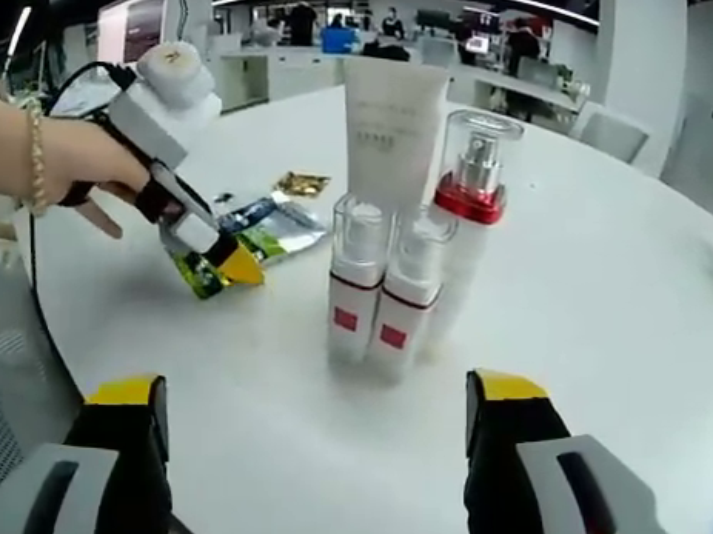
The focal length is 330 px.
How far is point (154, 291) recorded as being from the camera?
0.26 m

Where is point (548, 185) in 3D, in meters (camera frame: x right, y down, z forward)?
(0.356, -0.137, 0.509)

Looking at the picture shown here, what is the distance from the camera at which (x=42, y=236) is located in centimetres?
29.6

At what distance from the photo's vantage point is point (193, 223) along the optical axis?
0.21 m

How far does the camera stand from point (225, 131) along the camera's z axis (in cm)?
61.2

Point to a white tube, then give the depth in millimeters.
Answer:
(394, 142), 170 millimeters

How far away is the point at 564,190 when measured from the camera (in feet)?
1.66

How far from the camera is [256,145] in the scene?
1.797ft

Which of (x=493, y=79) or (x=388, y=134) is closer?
(x=388, y=134)

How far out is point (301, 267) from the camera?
0.988 ft

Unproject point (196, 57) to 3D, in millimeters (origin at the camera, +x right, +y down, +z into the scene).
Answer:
(-102, -137, 163)

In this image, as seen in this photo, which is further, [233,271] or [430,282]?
[233,271]

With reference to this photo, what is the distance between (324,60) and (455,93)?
1.13 meters

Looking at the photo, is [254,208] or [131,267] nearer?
[131,267]

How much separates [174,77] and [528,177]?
0.57 m

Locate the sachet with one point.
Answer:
(259, 234)

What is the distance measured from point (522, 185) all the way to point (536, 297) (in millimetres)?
282

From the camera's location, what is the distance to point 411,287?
0.16 m

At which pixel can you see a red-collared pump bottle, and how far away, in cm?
(471,196), 15.8 cm

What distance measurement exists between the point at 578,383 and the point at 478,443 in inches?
8.02
